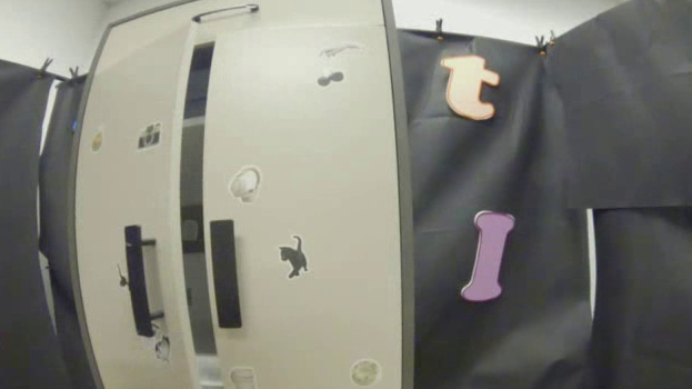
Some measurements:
(1) I want to know how far pixel (447, 117) is from the camera. Roughly is fine.
Solution: 99 cm
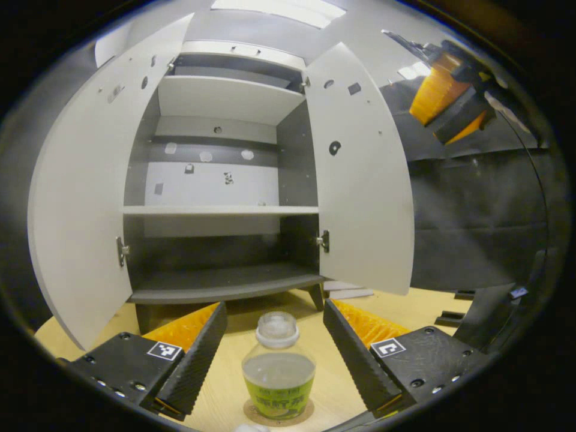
(2) I want to know how far pixel (303, 345) is from the camera. Roughly is fine.
Solution: 34 cm
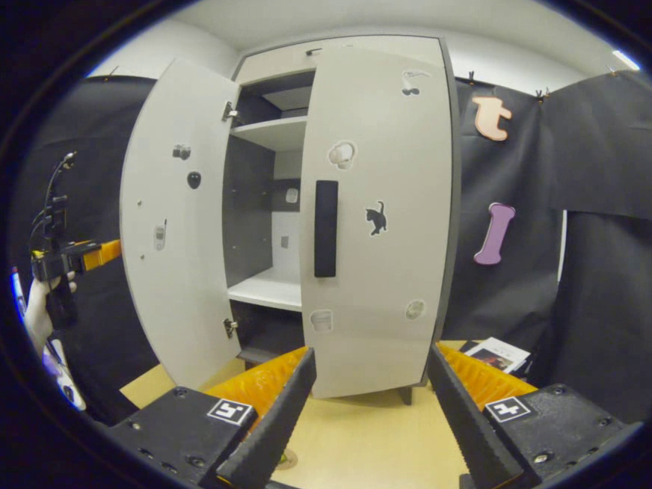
(3) I want to know how far the matt dark handle located at (327, 217) is from the camera. Roughly is fine.
Solution: 32 cm
